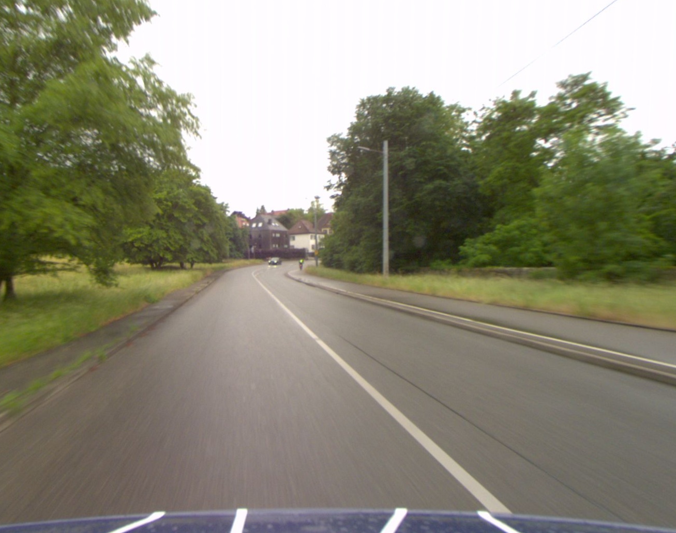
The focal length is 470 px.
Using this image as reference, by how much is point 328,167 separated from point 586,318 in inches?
1150

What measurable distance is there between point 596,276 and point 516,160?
15.0 m

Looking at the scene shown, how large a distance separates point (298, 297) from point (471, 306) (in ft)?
28.5

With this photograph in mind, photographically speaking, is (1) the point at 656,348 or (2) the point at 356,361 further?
(1) the point at 656,348

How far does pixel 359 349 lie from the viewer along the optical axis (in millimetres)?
9532

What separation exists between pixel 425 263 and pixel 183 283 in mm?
18659

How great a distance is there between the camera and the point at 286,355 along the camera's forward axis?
8707 millimetres

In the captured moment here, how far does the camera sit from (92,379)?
6.57 m

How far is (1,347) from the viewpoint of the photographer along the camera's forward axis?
6869 millimetres

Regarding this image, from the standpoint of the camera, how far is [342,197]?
39451 mm

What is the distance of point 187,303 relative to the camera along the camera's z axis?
753 inches

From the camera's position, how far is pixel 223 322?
13.7 m

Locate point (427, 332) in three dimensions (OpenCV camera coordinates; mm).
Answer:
(1985, 1585, 11938)

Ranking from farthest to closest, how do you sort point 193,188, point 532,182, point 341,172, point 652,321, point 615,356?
point 193,188 → point 341,172 → point 532,182 → point 652,321 → point 615,356

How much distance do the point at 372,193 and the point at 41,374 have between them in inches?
1301

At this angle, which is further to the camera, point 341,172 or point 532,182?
point 341,172

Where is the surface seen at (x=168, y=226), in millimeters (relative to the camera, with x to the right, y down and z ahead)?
(-16299, -3767, 42433)

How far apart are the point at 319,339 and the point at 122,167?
22.8 feet

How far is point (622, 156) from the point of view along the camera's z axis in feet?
60.1

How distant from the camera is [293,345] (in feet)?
32.2

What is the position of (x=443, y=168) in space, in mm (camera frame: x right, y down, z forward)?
(6838, -6882, 35368)

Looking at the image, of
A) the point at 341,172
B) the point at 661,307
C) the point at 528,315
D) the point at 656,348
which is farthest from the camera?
the point at 341,172

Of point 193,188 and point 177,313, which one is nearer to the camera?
point 177,313
